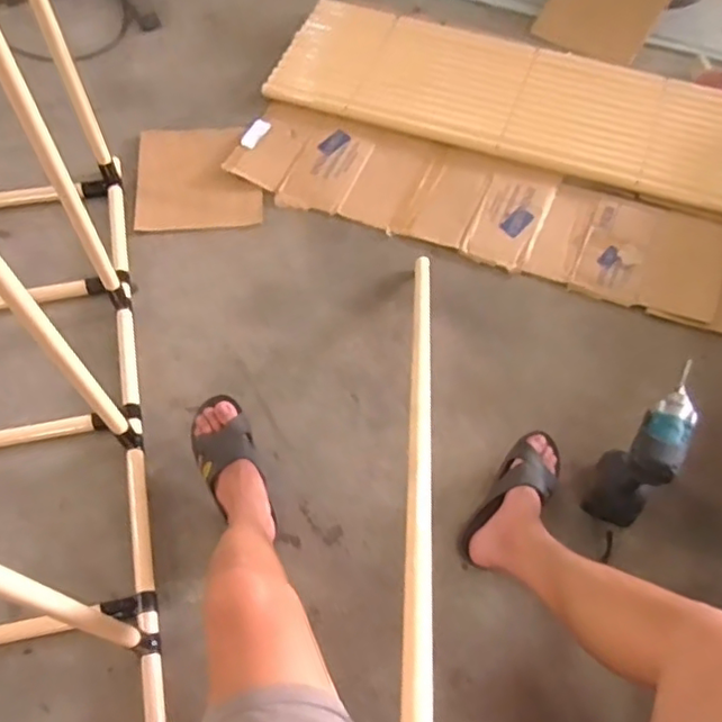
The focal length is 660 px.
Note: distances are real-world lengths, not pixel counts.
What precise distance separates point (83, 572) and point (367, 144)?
104.6 centimetres

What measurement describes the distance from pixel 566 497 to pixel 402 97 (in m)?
0.976

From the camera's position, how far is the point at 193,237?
4.533 feet

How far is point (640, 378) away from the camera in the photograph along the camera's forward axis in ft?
3.990

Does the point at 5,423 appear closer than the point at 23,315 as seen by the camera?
No

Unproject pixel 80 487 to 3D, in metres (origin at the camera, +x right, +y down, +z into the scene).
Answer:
(-0.473, 0.220, 1.084)

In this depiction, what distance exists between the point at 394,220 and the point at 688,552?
828 mm

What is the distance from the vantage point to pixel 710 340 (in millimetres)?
1266

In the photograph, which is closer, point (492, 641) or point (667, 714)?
point (667, 714)

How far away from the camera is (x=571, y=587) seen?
2.527 feet

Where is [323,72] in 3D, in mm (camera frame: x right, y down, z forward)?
(-88, -613, 1616)

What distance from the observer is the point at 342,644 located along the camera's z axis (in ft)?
3.042

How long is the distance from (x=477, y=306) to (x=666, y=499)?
0.465 metres

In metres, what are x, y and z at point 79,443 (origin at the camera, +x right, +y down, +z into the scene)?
(-0.488, 0.151, 1.127)

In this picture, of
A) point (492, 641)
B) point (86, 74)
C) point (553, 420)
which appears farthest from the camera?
point (86, 74)

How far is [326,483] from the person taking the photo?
3.613 ft

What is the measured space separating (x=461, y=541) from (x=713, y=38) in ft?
4.946

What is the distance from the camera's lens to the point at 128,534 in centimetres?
103.3

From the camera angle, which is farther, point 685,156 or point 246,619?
point 685,156

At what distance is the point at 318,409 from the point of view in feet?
3.867

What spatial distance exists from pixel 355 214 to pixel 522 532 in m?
0.751

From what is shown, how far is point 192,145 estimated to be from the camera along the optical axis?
1.521 meters

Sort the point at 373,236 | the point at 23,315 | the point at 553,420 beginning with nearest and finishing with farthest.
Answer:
the point at 23,315
the point at 553,420
the point at 373,236
